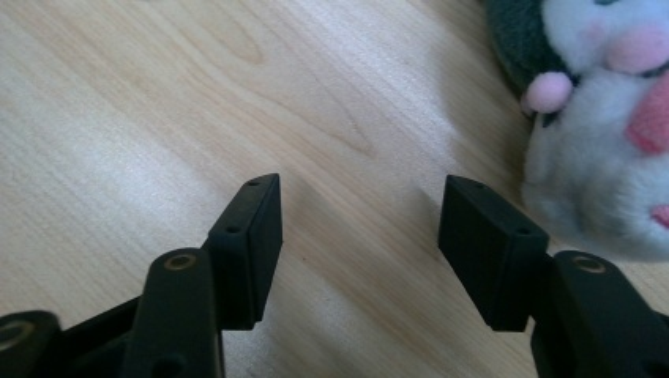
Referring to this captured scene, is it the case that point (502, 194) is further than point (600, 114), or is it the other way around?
point (502, 194)

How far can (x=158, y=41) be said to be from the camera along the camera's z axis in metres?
0.116

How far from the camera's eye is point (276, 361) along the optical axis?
108 mm

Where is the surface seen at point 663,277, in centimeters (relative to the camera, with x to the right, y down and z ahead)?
(10.6, 2.9, 11.0)

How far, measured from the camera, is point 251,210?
2.93 inches

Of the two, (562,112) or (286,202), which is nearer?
(562,112)

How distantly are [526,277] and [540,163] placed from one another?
0.037 m

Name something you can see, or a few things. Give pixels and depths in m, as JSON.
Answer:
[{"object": "plush toy", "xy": [606, 118], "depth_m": 0.073}]

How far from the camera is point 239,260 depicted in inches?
2.65

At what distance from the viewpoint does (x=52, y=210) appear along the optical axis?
0.112 m

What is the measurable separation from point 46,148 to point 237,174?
0.065 m

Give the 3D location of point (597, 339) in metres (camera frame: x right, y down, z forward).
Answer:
(0.037, 0.021, 0.048)

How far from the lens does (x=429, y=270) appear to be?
11.0 centimetres

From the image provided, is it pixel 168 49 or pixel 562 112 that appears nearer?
pixel 562 112

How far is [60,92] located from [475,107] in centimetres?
14.0

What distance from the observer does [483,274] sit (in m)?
0.075

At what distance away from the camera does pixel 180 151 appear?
11.3cm

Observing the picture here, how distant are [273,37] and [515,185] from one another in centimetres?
9.5
